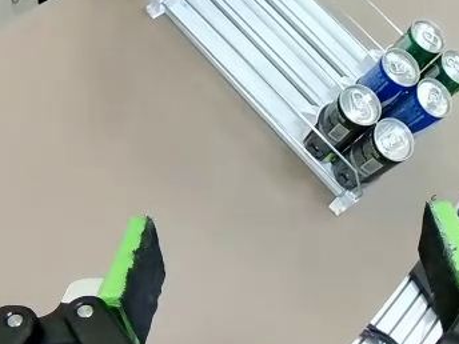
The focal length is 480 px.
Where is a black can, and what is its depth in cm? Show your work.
Position in the image: (356, 107)
Endpoints: (326, 105), (355, 137)
Size in pixels = √((355 − 326)² + (137 − 105)²) = 43 px
Physical size ≈ 5.0 cm
Depth = focal length × physical size ÷ size in pixels = 480 × 5.0 ÷ 43 = 55.8 cm
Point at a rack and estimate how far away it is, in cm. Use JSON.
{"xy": [276, 46], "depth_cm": 69.2}
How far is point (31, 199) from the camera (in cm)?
49.7
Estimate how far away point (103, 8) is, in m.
0.637
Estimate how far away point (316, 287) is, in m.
0.554
